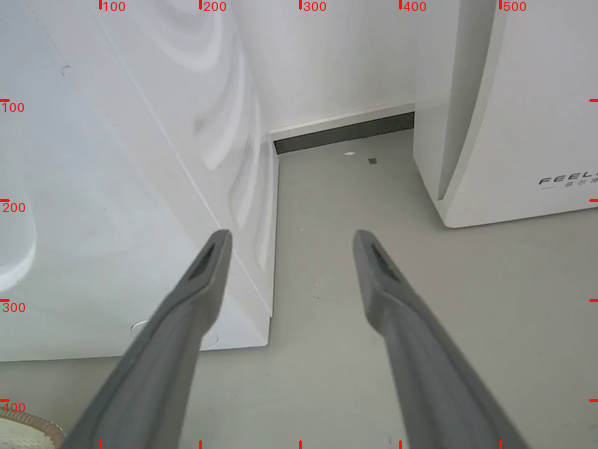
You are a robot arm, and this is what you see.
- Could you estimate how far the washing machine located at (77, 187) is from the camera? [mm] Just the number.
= 214
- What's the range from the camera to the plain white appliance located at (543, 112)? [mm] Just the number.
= 350
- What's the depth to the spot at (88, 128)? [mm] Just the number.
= 180
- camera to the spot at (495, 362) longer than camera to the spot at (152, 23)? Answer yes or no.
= yes
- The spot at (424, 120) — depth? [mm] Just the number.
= 521
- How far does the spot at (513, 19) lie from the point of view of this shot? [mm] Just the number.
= 278
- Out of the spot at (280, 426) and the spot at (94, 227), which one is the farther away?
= spot at (280, 426)
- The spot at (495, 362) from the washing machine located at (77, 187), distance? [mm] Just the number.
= 491
